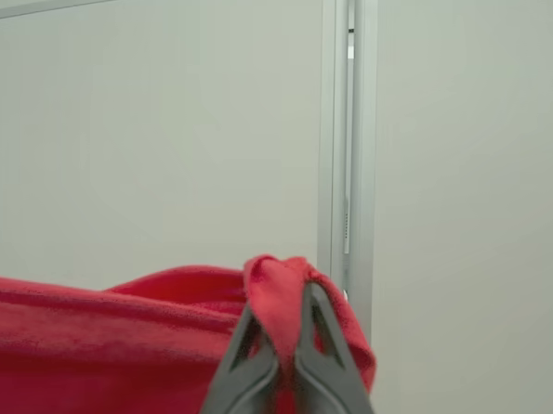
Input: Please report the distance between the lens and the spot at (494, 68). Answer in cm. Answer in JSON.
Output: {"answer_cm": 59.0}
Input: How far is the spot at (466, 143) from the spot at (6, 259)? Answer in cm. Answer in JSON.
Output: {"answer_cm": 73.7}
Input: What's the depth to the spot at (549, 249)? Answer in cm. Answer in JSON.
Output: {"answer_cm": 53.8}
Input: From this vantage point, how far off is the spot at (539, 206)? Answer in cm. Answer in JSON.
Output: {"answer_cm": 54.9}
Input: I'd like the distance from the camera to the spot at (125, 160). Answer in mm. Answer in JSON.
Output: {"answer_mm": 730}
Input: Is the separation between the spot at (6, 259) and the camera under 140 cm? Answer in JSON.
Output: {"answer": true}
